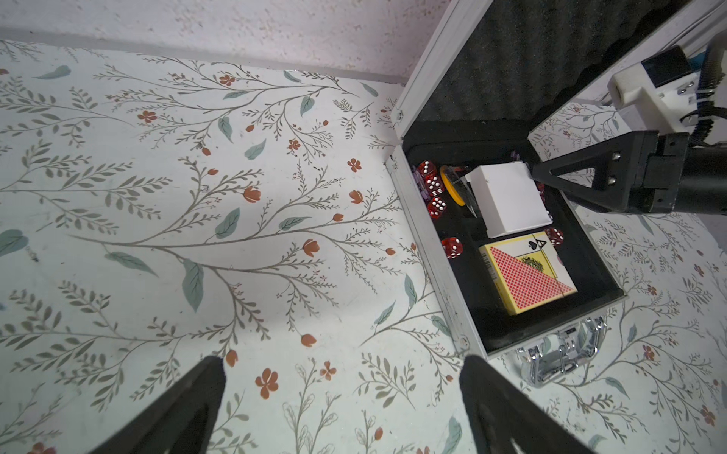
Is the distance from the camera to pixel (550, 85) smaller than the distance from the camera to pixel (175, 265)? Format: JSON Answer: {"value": false}
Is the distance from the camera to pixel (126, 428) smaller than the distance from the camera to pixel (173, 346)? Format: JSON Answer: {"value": true}
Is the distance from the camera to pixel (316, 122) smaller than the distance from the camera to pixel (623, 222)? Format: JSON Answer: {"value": true}
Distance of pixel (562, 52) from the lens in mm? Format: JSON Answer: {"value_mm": 243}
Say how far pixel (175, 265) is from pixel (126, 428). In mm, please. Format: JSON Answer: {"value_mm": 168}
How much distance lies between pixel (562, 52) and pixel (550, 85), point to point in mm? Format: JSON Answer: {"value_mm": 42}
